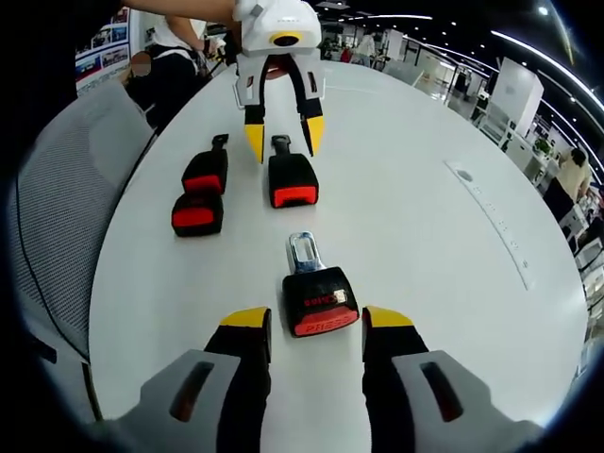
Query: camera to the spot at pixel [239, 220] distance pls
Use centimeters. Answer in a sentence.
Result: From the lens, the spot at pixel [239, 220] is about 20.4 centimeters away.
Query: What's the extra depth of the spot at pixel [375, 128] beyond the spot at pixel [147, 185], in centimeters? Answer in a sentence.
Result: The offset in depth of the spot at pixel [375, 128] relative to the spot at pixel [147, 185] is 15.0 centimeters.
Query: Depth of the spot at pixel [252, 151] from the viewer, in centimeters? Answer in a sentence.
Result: The spot at pixel [252, 151] lies at roughly 28.7 centimeters from the camera.
